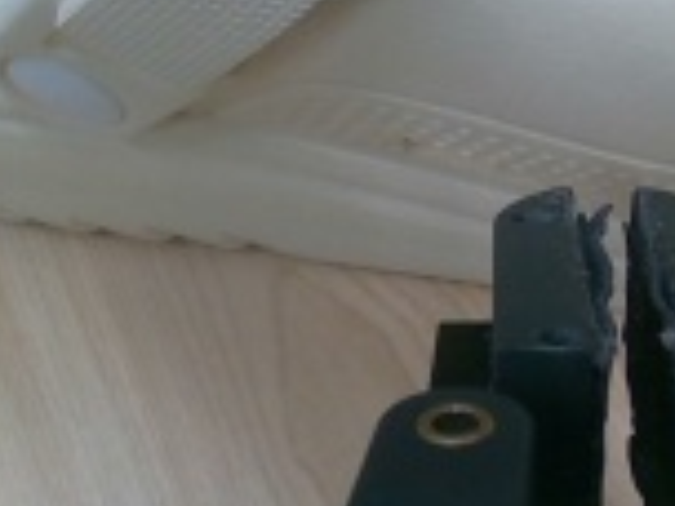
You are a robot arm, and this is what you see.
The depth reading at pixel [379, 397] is 0.161 meters.
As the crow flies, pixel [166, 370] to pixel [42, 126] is 0.046 meters.
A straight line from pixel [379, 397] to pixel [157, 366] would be 0.042 meters long.
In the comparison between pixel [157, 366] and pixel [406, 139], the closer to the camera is pixel [406, 139].
